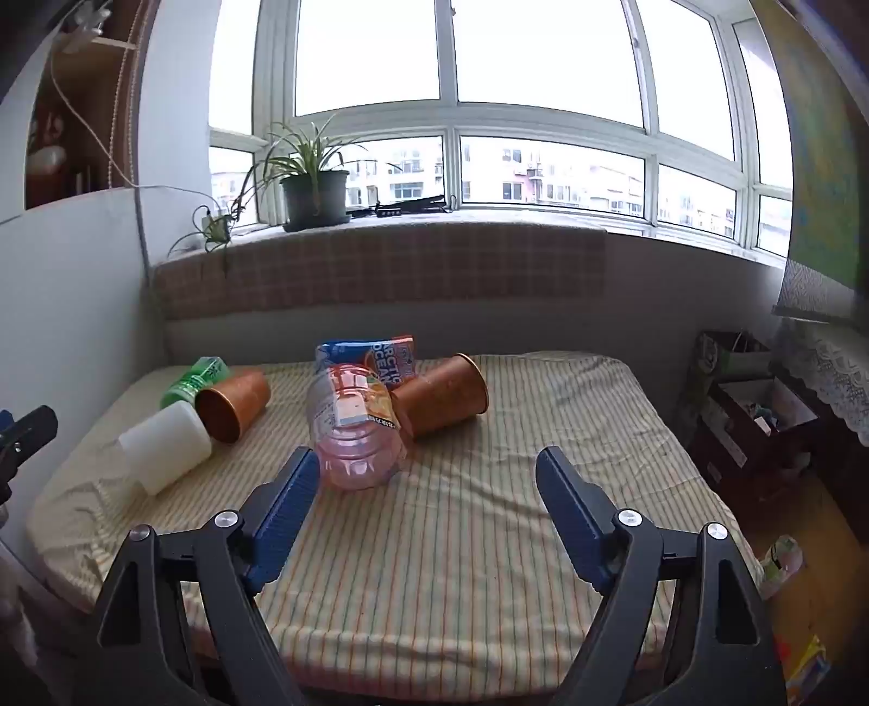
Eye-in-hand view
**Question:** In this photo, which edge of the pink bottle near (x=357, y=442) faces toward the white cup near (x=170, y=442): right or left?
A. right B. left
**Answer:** B

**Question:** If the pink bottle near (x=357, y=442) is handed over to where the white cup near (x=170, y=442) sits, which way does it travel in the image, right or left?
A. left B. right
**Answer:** A

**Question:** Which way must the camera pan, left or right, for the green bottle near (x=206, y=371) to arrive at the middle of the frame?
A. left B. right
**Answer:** A

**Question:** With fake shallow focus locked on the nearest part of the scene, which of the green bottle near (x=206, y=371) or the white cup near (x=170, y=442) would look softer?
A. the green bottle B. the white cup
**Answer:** A

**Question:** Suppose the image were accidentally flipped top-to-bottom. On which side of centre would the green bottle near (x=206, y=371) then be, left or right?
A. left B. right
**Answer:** A

